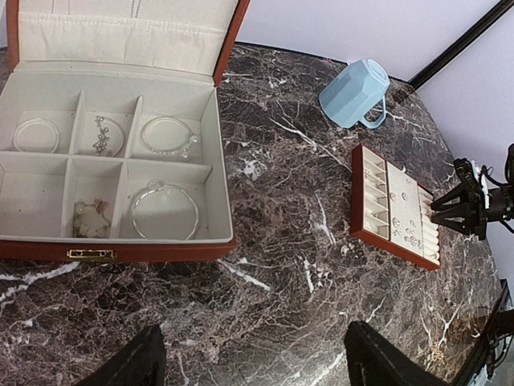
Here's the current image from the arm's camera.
Question: How far must you still advance to be level with the light-blue mug seen at x=359, y=88?
Answer: 35.2cm.

Question: What left/right and up/down correction puts the light-blue mug seen at x=359, y=88 dead ahead of the jaws?
Answer: Right: 16.3cm, up: 8.2cm.

Question: State the lateral offset of the cream-lined tray seen at x=389, y=203 with respect to the gripper tips.
Answer: Right: 21.0cm.

Question: Tell me the up/down offset of the wooden box seen at x=111, y=137 relative to the end effector's line of sight in the wrist image.
Answer: Up: 3.5cm.

Question: Which side of the fingers is the wooden box seen at x=111, y=137 on, and how far over?
Answer: Left: 15.3cm.

Question: How far is the wooden box seen at x=111, y=137 in front of your fingers, counting only the direction they point?
Answer: 20.5cm.

